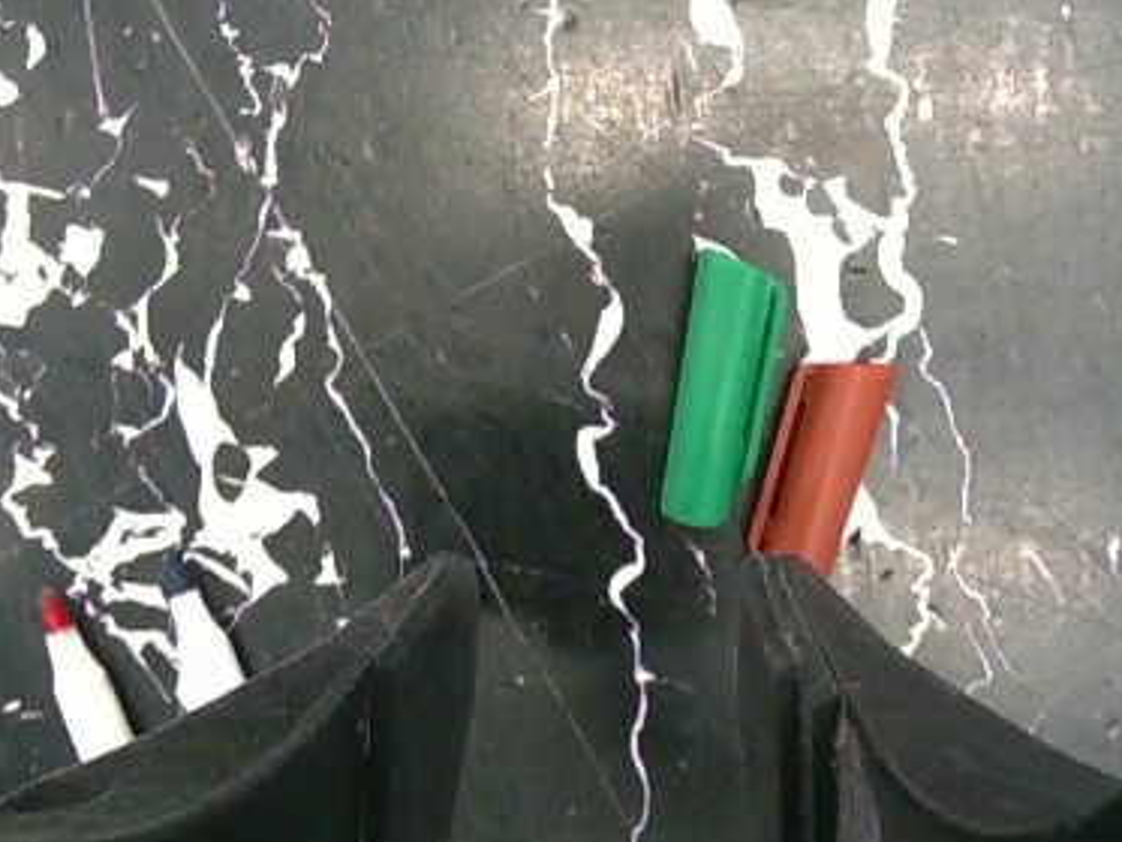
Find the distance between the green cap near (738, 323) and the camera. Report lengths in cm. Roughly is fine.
Around 18 cm.

